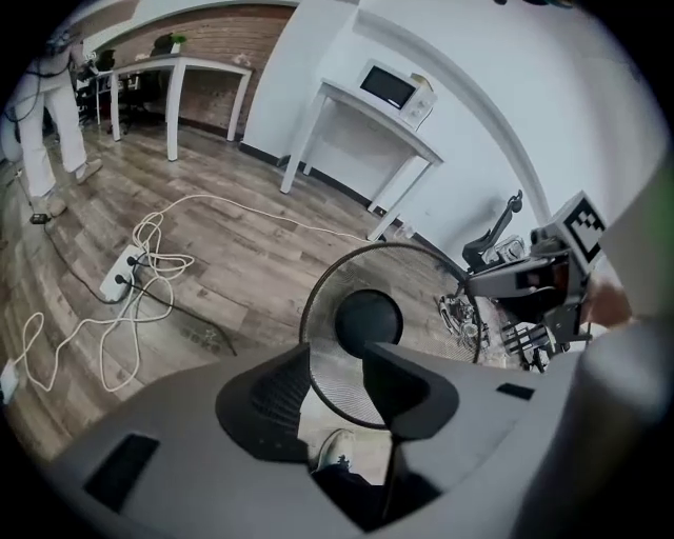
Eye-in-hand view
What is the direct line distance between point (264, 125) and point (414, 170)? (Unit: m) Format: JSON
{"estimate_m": 1.35}
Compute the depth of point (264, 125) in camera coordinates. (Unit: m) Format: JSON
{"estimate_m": 0.99}
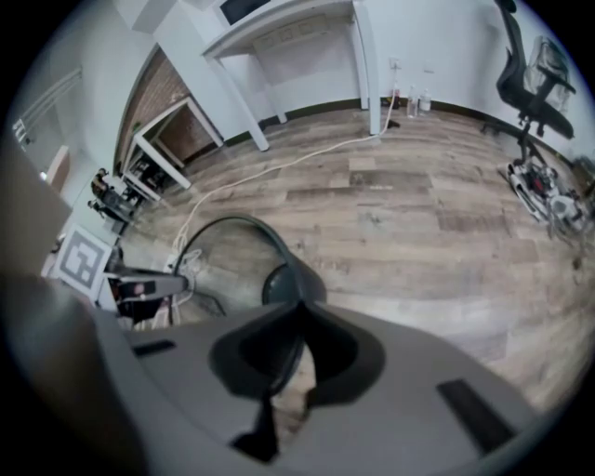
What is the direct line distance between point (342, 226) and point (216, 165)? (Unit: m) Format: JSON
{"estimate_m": 1.33}
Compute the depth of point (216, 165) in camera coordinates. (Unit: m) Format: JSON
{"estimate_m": 1.14}
